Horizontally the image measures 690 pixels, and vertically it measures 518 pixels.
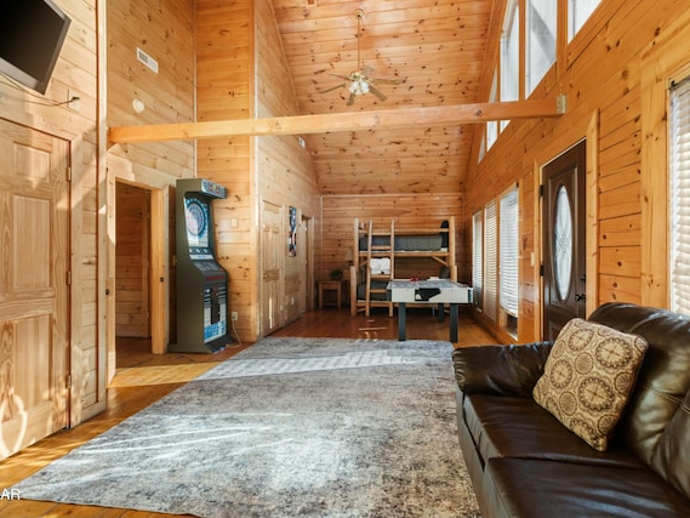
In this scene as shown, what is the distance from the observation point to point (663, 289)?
1.84m

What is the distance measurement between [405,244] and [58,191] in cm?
596

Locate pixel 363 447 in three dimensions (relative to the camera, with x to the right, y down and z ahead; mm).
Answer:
(112, 1131, 2228)

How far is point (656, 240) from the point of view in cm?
188

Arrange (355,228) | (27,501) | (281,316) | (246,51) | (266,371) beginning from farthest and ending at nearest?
(355,228), (281,316), (246,51), (266,371), (27,501)

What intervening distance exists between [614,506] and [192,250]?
4530mm

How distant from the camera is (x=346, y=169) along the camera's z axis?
26.5 ft

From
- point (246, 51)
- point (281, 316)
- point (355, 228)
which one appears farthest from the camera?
point (355, 228)

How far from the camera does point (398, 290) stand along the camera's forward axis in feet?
16.2

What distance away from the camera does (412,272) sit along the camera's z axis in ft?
28.0

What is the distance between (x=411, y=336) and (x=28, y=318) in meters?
4.30

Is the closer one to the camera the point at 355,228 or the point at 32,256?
the point at 32,256

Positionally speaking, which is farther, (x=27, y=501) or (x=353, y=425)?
(x=353, y=425)

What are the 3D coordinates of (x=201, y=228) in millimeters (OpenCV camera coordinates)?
(-1833, -389, 4810)

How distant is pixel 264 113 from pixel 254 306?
2.77m

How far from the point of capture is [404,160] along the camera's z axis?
776cm

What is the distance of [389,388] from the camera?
323cm

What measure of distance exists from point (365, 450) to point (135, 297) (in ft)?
15.0

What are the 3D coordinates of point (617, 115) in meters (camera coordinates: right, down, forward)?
(1.69, -0.89, 2.26)

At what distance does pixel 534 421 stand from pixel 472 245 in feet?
20.9

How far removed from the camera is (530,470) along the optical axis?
1172 millimetres

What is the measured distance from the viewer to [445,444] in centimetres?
224

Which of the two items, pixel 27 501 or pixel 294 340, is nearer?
pixel 27 501
